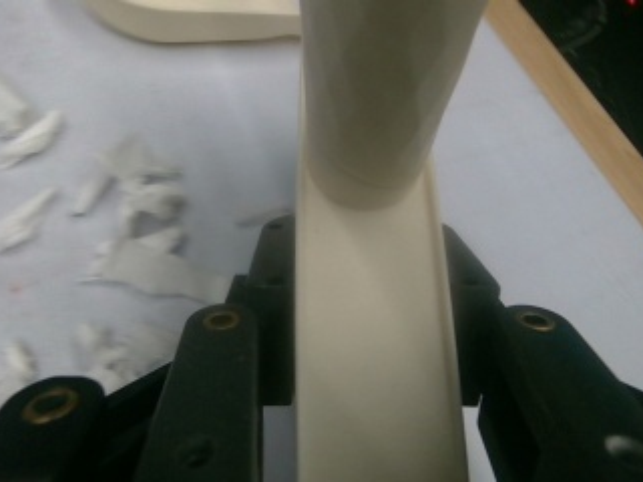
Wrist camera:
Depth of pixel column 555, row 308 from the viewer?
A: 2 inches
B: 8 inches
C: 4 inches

B: 8 inches

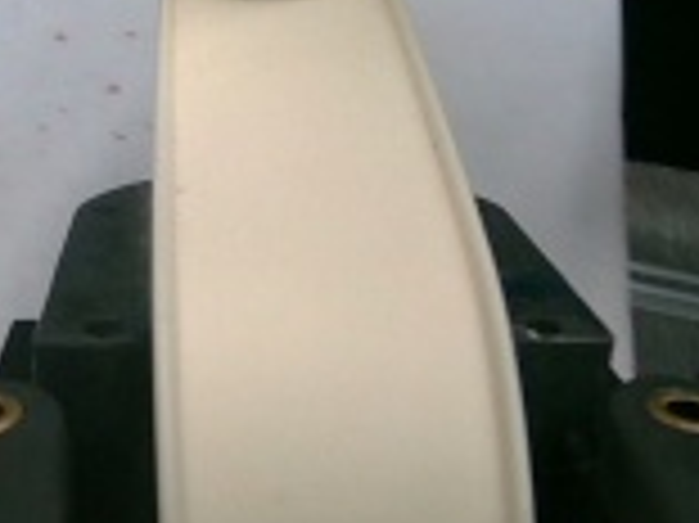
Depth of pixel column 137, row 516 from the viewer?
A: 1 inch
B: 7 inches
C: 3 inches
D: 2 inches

C: 3 inches

